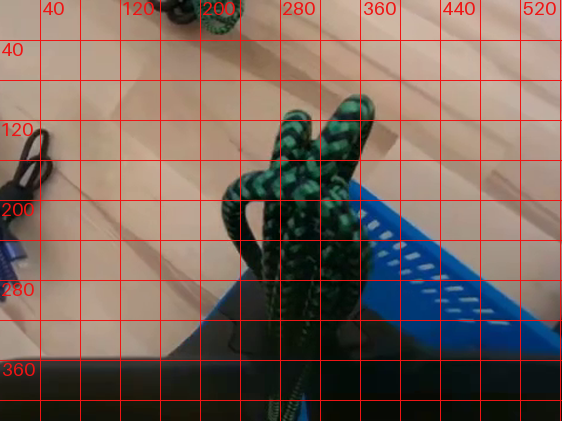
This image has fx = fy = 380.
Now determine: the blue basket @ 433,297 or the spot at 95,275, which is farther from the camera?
spot at 95,275

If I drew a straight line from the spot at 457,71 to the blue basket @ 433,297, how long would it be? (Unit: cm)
12.3

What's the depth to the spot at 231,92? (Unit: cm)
22.6

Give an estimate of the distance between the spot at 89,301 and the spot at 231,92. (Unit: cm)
15.2

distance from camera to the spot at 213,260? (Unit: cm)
21.5

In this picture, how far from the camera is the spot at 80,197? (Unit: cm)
22.6

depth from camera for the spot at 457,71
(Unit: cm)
21.7

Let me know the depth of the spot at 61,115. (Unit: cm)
23.4

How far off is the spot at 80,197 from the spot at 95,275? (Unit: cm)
5.0

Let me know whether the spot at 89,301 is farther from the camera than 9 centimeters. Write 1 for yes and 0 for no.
1

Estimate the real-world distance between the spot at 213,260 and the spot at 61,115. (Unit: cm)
14.0

